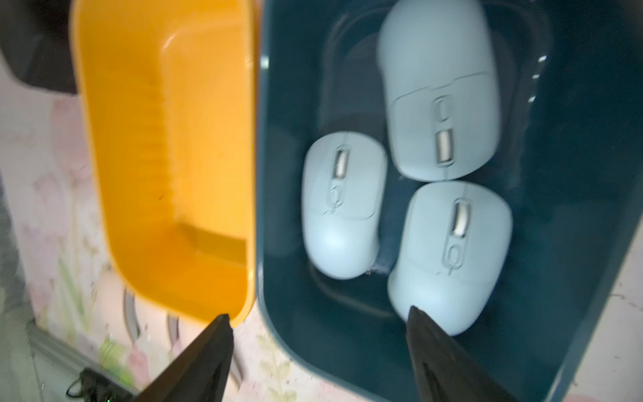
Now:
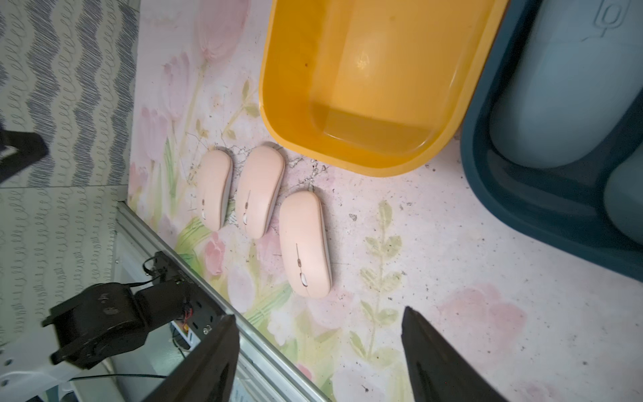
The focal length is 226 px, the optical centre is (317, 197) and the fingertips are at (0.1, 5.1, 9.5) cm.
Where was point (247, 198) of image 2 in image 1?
[146, 318]
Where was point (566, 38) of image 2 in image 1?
[316, 210]
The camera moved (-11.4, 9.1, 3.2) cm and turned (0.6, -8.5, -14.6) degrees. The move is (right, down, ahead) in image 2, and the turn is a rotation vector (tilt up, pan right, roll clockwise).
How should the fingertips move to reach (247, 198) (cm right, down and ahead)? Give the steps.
Match in image 1: (146, 318)
Lens distortion: small
With the camera's turn undone = (146, 318) rotated by (-0.6, 8.5, 14.6) degrees = (171, 270)
Disparity in x = 171 − 247 = -76 px
Pixels from centre = 171 − 317 = -146 px
Depth = (focal length × move right − pixels from centre × move ahead) ÷ disparity = (226 × (-11.4) − (-146) × 3.2) ÷ (-76) = (-2576.4 − (-467.2)) ÷ (-76) = -2109.2 ÷ (-76) = 27.8 cm
Right of the camera = (x − centre x) × depth ÷ focal length = (247 − 317) × 27.8 ÷ 226 = -8.6 cm
Down from the camera = (y − centre y) × depth ÷ focal length = (198 − 197) × 27.8 ÷ 226 = 0.1 cm
From the fingertips = (right, down, depth) − fingertips = (-8.6, 0.1, 27.8) − (0.1, 5.1, 9.5) = (-8.7, -5.0, 18.3) cm
Between the fingers? no
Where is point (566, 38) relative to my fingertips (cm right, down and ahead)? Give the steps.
Match in image 1: (316, 210)
Lens distortion: small
With the camera's turn undone = (316, 210) rotated by (-0.6, 8.5, 14.6) degrees = (346, 216)
Disparity in x = 346 − 566 = -220 px
Pixels from centre = 346 − 317 = 29 px
Depth = (focal length × move right − pixels from centre × move ahead) ÷ disparity = (226 × (-11.4) − 29 × 3.2) ÷ (-220) = (-2576.4 − 92.8) ÷ (-220) = -2669.2 ÷ (-220) = 12.1 cm
Right of the camera ≈ 13.4 cm
Down from the camera ≈ -8.0 cm
From the fingertips = (right, down, depth) − fingertips = (13.4, -8.0, 12.1) − (0.1, 5.1, 9.5) = (13.3, -13.1, 2.6) cm
Between the fingers? no
